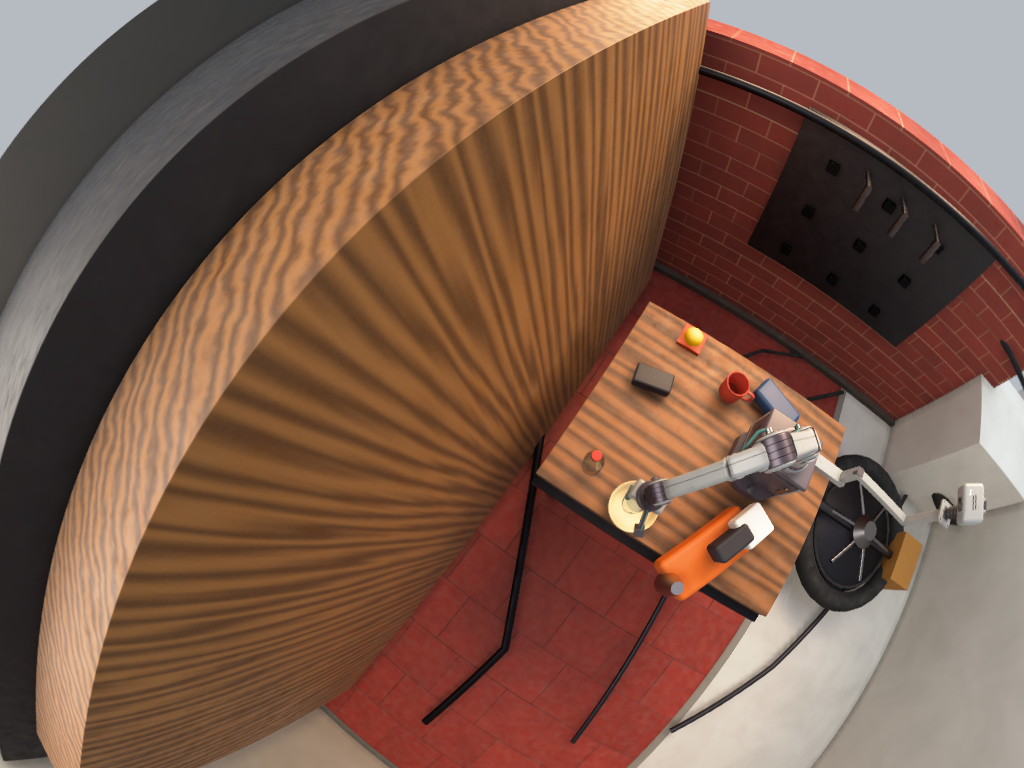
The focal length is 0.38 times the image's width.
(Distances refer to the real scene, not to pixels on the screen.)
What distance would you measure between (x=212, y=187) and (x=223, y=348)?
0.268 metres

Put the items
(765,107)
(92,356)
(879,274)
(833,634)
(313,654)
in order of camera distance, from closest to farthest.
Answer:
(92,356)
(313,654)
(765,107)
(879,274)
(833,634)

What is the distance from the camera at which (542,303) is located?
3.174 feet

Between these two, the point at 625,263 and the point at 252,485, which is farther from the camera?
the point at 625,263

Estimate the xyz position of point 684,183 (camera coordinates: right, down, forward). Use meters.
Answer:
(0.867, -1.008, 1.638)

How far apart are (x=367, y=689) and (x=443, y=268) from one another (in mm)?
2224

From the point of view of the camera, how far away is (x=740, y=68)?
3.111ft

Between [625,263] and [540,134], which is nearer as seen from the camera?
[540,134]

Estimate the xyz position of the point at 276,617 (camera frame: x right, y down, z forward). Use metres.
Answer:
(-0.505, 0.501, 0.619)

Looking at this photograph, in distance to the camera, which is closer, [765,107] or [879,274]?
[765,107]

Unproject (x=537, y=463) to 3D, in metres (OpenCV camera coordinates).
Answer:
(0.126, 0.393, 1.887)

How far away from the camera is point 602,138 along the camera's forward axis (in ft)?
2.380

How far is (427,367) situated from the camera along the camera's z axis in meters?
0.670

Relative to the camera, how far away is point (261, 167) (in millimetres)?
440

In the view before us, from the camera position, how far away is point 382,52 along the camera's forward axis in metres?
0.466

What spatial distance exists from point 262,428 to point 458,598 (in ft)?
5.519

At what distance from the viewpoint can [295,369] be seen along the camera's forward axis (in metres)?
0.410

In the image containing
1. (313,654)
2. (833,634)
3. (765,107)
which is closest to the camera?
(313,654)

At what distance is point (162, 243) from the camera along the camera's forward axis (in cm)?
36.4

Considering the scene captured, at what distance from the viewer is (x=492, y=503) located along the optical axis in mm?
1815

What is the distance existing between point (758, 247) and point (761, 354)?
0.718 meters

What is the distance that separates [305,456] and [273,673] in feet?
2.657

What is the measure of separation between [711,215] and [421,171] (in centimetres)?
182.2
